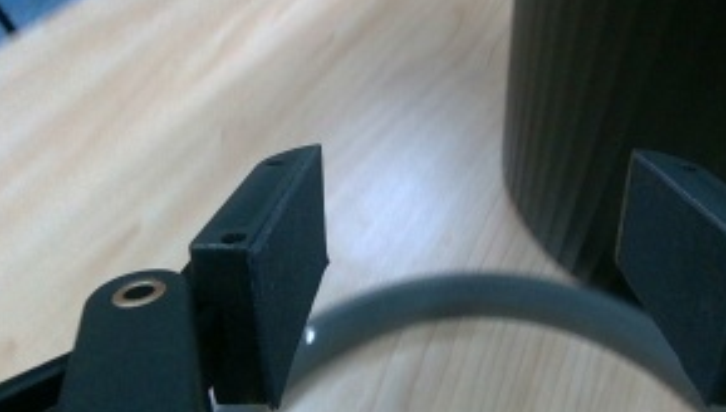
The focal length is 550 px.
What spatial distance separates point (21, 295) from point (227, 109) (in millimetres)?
141

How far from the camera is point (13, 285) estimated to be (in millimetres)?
282

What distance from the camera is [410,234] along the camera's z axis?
276 millimetres

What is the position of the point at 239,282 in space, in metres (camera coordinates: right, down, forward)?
(-0.016, 0.010, 0.075)

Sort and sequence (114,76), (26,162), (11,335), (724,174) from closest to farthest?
(724,174) < (11,335) < (26,162) < (114,76)

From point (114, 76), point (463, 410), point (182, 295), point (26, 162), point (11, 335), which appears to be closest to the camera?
point (182, 295)

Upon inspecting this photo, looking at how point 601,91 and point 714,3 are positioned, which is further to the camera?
point 601,91

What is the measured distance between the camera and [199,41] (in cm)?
38.1

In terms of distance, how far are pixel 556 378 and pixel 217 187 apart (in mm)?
196

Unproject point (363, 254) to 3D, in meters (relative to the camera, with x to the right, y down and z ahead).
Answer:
(0.001, 0.024, 0.273)

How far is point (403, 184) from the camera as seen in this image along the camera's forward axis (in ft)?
0.970

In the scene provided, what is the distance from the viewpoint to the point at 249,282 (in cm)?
7.5

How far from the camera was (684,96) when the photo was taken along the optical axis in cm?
14.6

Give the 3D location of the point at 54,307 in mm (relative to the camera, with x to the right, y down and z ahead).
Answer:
(-142, 47, 273)

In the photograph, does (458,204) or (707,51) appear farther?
(458,204)

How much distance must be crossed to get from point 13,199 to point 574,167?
288mm

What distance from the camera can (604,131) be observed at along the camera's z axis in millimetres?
179

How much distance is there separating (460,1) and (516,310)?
247 millimetres

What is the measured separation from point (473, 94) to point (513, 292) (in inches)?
5.71

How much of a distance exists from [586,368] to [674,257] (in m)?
0.165

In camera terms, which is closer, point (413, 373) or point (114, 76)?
point (413, 373)

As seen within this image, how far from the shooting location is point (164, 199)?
0.304 metres

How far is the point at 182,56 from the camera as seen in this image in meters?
0.373
